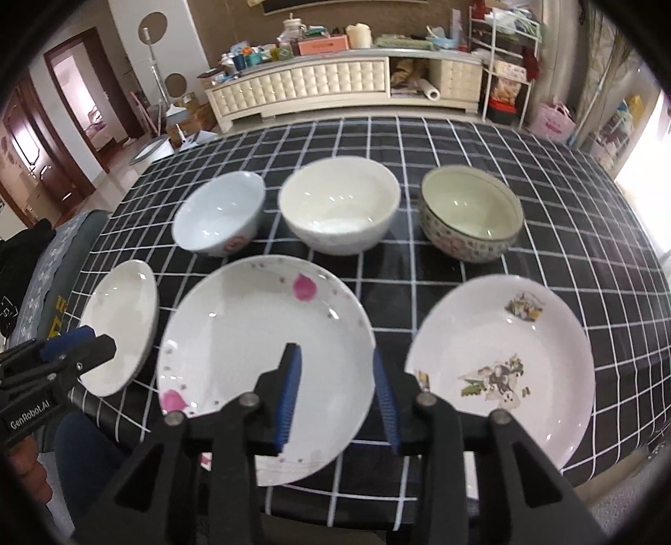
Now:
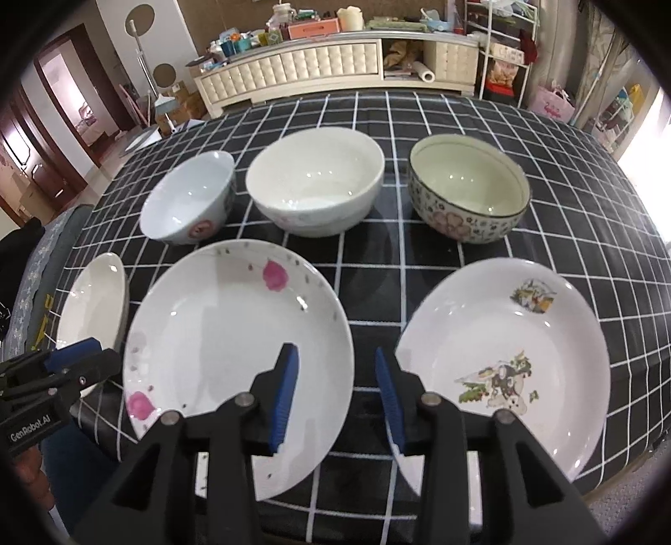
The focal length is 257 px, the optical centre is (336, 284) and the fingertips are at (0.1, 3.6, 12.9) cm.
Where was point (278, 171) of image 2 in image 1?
[306, 195]
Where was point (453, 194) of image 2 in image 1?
[457, 219]
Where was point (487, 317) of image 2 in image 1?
[485, 325]
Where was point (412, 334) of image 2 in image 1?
[421, 339]
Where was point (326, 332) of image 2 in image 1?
[351, 337]
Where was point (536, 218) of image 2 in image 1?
[531, 238]
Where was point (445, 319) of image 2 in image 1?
[449, 327]
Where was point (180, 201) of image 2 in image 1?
[209, 215]
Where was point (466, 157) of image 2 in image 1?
[469, 186]
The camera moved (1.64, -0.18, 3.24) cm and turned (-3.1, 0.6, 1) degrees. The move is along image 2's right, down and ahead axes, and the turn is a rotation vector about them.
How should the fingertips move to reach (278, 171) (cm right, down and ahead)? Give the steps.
In image 1: (306, 195)
Lens distortion: too large to triangulate
Depth by eye ≈ 21.2 cm
Right of the camera ≈ -5.3 cm
Down from the camera ≈ -10.2 cm
Offset = (right, down, depth) - fingertips = (-5.3, -10.2, 21.2) - (0.1, 3.6, 12.9) = (-5.4, -13.8, 8.3) cm
Would the fingertips close on that exact spot? no
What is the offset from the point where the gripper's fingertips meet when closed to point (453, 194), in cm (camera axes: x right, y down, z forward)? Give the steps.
In image 1: (457, 219)
Lens distortion: too large to triangulate
Depth by eye ≈ 21.1 cm
Right of the camera ≈ 10.8 cm
Down from the camera ≈ -8.4 cm
Offset = (right, down, depth) - fingertips = (10.8, -8.4, 21.1) - (0.1, 3.6, 12.9) = (10.7, -12.0, 8.2) cm
Would the fingertips close on that exact spot? no
